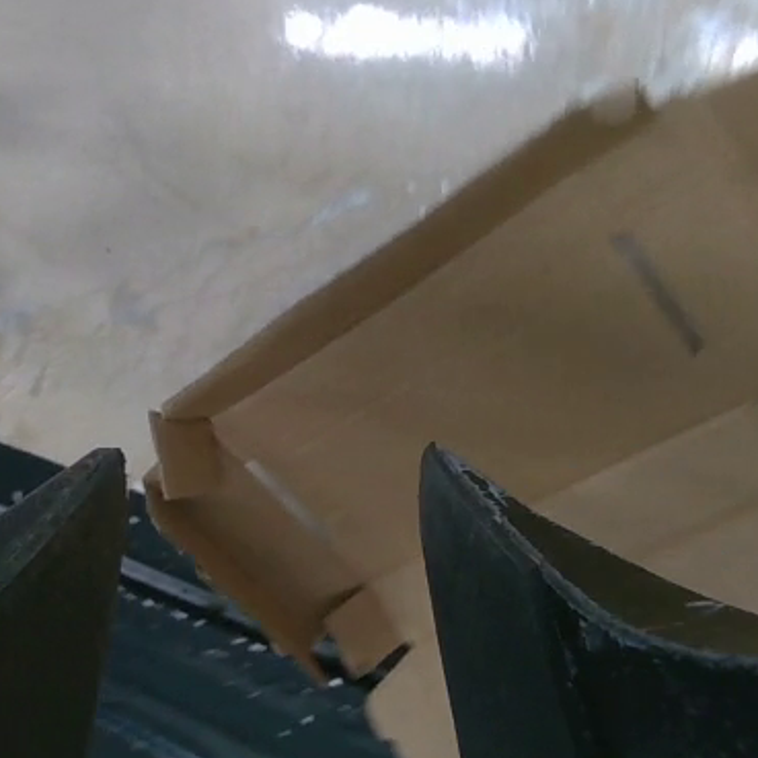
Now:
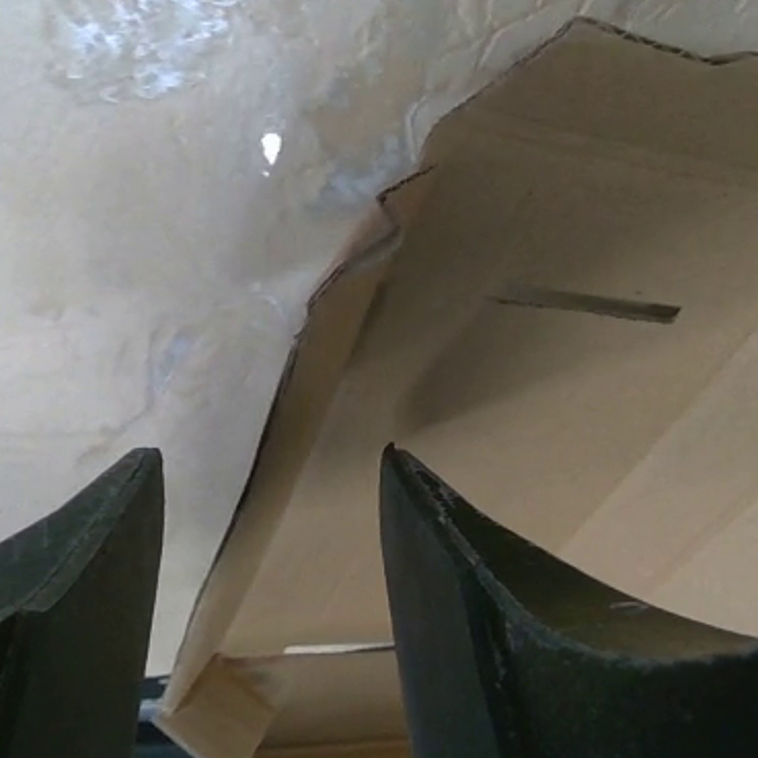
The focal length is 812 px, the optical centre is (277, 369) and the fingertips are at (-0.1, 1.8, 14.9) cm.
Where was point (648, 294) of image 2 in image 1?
[694, 320]
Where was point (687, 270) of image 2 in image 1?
[726, 320]
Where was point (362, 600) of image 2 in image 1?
[319, 471]
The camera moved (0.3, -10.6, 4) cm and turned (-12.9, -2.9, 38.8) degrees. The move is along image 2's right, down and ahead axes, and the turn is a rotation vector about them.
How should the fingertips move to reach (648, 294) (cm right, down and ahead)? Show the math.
In image 1: (694, 320)
Lens distortion: small
With the camera's turn undone = (694, 320) rotated by (12.9, 2.9, -38.8) degrees = (579, -157)
Parallax in y = -157 - 294 = -451 px
Pixels from centre = -157 - 369 = -526 px
Depth = (focal length · move down - pixels from centre · move ahead) / parallax = (812 · (-10.6) - (-526) · 4) / (-451) = (-8607.2 - (-2104)) / (-451) = -6503.2 / (-451) = 14.4 cm
Right of the camera = (x - centre x) · depth / focal length = (648 - 277) · 14.4 / 812 = 6.6 cm
Down from the camera = (y - centre y) · depth / focal length = (294 - 369) · 14.4 / 812 = -1.3 cm
From the fingertips = (right, down, depth) - fingertips = (6.6, -1.3, 14.4) - (-0.1, 1.8, 14.9) = (6.7, -3.1, -0.5) cm
Is that point where the fingertips would close? no
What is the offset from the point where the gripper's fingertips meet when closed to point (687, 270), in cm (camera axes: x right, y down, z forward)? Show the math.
In image 1: (726, 320)
Lens distortion: small
With the camera's turn undone = (726, 320) rotated by (12.9, 2.9, -38.8) degrees = (609, -182)
Parallax in y = -182 - 270 = -452 px
Pixels from centre = -182 - 369 = -551 px
Depth = (focal length · move down - pixels from centre · move ahead) / parallax = (812 · (-10.6) - (-551) · 4) / (-452) = (-8607.2 - (-2204)) / (-452) = -6403.2 / (-452) = 14.2 cm
Right of the camera = (x - centre x) · depth / focal length = (687 - 277) · 14.2 / 812 = 7.2 cm
Down from the camera = (y - centre y) · depth / focal length = (270 - 369) · 14.2 / 812 = -1.7 cm
From the fingertips = (right, down, depth) - fingertips = (7.2, -1.7, 14.2) - (-0.1, 1.8, 14.9) = (7.3, -3.5, -0.7) cm
Is that point where the fingertips would close? no
